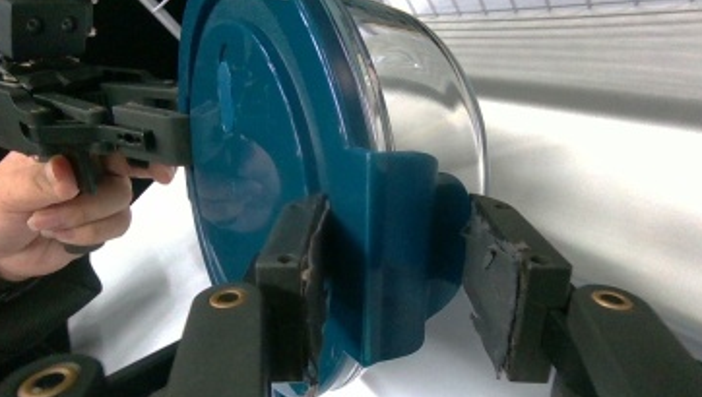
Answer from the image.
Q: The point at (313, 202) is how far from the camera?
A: 9.2 cm
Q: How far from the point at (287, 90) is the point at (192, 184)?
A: 13.0 cm
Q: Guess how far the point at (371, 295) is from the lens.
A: 8.7 cm
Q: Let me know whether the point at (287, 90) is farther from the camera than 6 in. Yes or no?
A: no
